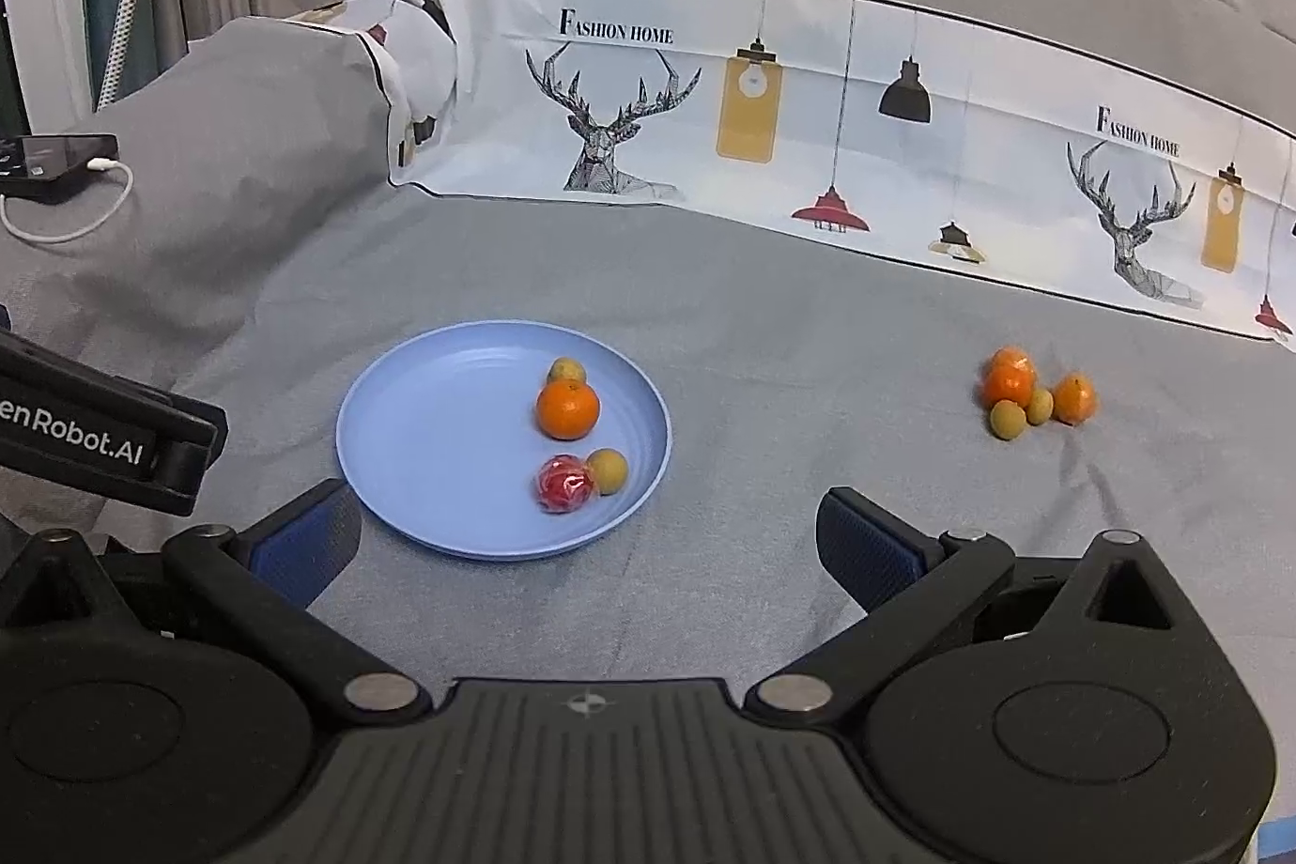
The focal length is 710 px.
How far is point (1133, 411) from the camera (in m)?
0.458
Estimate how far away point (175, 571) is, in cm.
7.5
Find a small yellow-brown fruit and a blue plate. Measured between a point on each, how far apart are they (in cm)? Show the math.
Small yellow-brown fruit: at (1007, 422), depth: about 44.1 cm
Blue plate: at (443, 447), depth: about 42.2 cm
Offset across the image: about 39.0 cm
Depth offset = 44.1 - 42.2 = 1.9 cm
Distance = sqrt(offset across the image^2 + depth offset^2) = sqrt(39.0^2 + 1.9^2) = 39.0 cm
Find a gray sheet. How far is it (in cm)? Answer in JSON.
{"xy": [266, 260], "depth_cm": 53.0}
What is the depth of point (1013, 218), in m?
0.670
